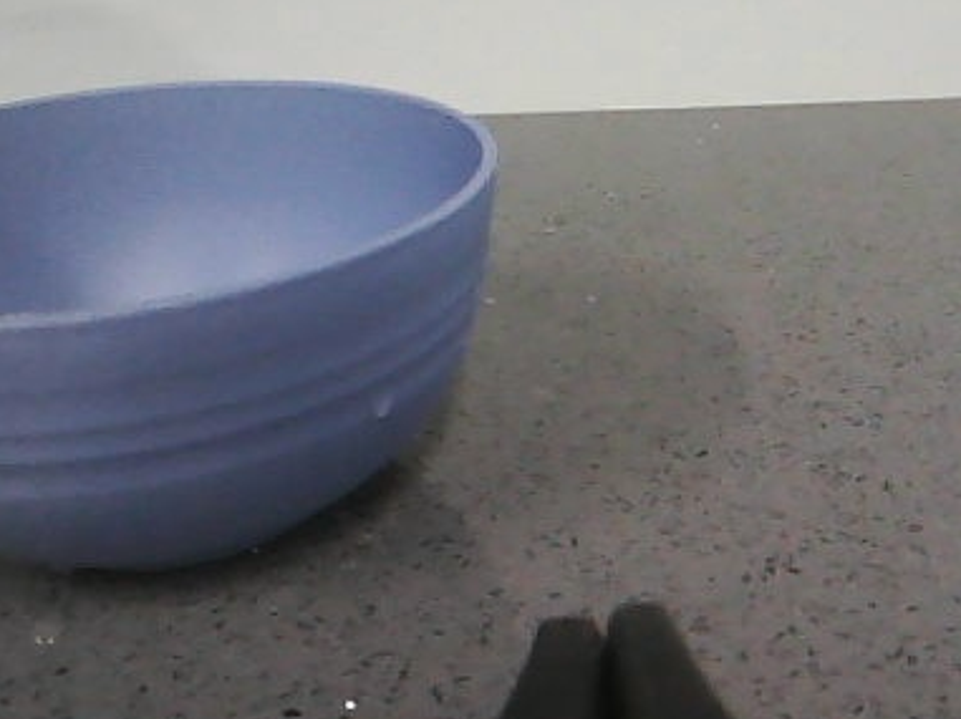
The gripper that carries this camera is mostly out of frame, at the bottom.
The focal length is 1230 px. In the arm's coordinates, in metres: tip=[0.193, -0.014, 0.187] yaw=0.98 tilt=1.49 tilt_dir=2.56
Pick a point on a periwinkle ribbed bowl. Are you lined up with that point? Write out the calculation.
Periwinkle ribbed bowl: pixel (134, 319)
Going straight down, the gripper lands: below the image
Offset right in the image ≈ -0.072 m
Offset up in the image ≈ 0.082 m
Image right, in the arm's axes = (cos(yaw), sin(yaw)) = (cos(0.98), sin(0.98)) = (0.557, 0.830)
Image up, in the arm's axes = (-sin(yaw), cos(yaw)) = (-0.830, 0.557)
Move = offset right × image right + offset up × image up = -0.072 × (0.557, 0.830) + 0.082 × (-0.830, 0.557) = (-0.108, -0.014) m
Goal = tip + move = (0.193, -0.014) + (-0.108, -0.014) = (0.085, -0.028) m
Distance to move = √((-0.108)² + (-0.014)²) = 0.109 m
Lined up (within 0.02 m)? 0.109 ≥ 0.02, so no
